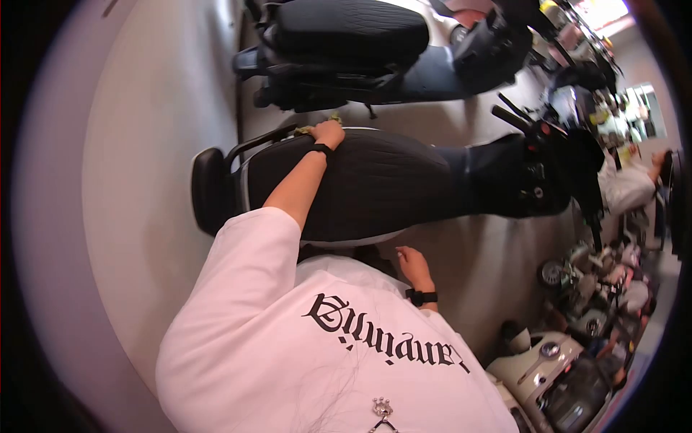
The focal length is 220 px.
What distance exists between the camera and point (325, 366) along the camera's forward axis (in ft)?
0.503

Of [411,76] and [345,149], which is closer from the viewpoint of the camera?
[345,149]

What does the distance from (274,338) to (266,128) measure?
1.535 m

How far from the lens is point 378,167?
0.662 m

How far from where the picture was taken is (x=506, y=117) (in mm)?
493

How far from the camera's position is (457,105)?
4.685ft

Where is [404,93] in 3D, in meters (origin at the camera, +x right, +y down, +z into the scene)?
(0.283, -0.577, 1.023)

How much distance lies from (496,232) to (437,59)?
1.353 meters

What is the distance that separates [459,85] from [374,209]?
1168 mm

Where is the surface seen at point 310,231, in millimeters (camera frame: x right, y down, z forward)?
(-125, 80, 690)

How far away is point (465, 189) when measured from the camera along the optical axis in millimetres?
1082

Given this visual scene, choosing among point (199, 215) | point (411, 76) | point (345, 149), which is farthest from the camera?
point (411, 76)

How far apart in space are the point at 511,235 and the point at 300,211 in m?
1.873

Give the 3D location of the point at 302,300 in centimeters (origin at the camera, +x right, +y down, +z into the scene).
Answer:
(-5.1, 10.1, 21.7)

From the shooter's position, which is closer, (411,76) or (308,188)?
(308,188)

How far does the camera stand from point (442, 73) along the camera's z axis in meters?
1.082

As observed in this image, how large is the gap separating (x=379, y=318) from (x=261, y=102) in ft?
3.947

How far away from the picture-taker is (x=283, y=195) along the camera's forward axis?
0.345 meters

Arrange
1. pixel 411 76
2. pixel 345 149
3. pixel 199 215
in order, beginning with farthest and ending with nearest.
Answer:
pixel 411 76 → pixel 345 149 → pixel 199 215

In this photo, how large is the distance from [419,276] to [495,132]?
5.167ft

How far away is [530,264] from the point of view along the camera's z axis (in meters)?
1.485

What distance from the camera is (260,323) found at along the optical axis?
158 mm
